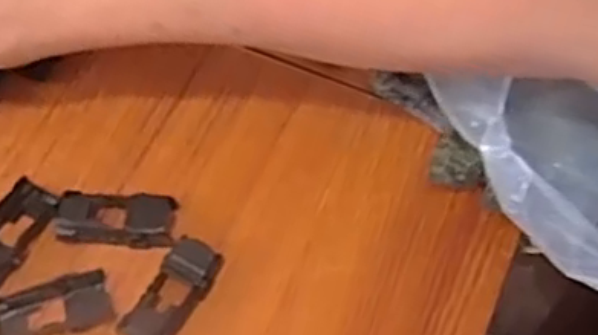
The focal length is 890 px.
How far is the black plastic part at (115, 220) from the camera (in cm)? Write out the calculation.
Edge pixels: (53, 218), (174, 222)
Physical size ≈ 5.7 cm
Size in pixels = sqrt((174 - 53)^2 + (222 - 218)^2) = 121 px
Depth = focal length * physical size / size in pixels = 890 * 5.7 / 121 = 41.9 cm
